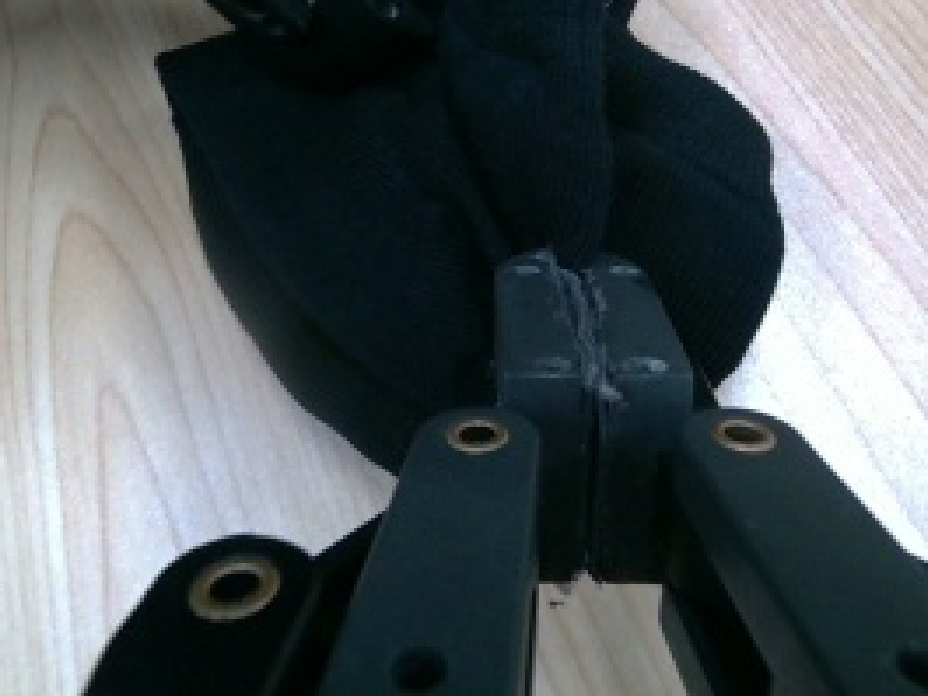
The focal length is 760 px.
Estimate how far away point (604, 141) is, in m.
0.092
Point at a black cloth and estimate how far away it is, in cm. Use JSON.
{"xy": [537, 141], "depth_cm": 9.3}
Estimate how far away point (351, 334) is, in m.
0.096
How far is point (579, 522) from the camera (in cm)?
7.8
